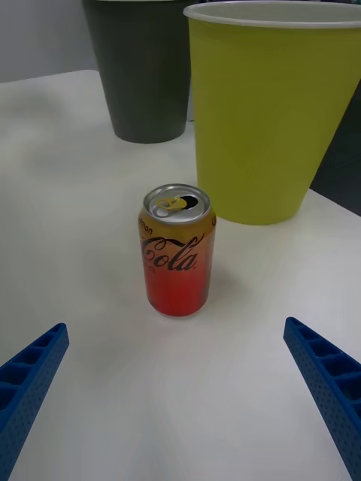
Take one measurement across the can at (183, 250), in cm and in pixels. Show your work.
Actual size: about 6.3 cm
Edge pixels: (140, 246), (212, 253)
Size in pixels = sqrt((212 - 140)^2 + (253 - 246)^2) = 72 px
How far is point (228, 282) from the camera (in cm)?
34.2
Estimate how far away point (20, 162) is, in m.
0.543
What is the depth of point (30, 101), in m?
0.805
